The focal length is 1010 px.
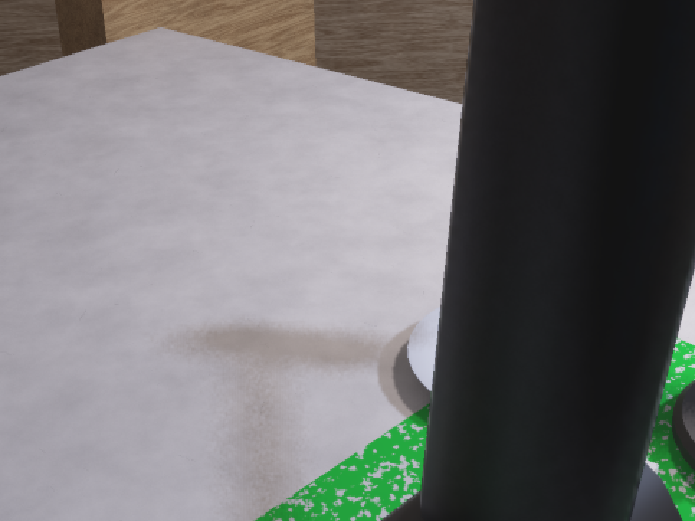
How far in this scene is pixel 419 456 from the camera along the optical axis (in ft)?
2.183

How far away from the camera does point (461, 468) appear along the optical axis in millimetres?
340

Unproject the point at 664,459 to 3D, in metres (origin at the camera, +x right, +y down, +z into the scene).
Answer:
(0.205, 0.129, 0.657)

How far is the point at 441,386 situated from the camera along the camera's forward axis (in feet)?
1.116

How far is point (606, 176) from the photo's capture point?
264mm

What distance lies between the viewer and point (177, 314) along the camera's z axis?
0.821 meters

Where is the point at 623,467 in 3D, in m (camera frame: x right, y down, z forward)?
(0.090, 0.067, 0.331)

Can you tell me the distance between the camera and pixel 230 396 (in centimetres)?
72.6

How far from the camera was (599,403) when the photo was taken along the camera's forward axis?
30.8 centimetres

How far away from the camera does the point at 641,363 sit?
30.4cm

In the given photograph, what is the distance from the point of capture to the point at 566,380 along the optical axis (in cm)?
30.1

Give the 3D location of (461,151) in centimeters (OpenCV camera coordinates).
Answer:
(3.4, -3.2, 29.6)
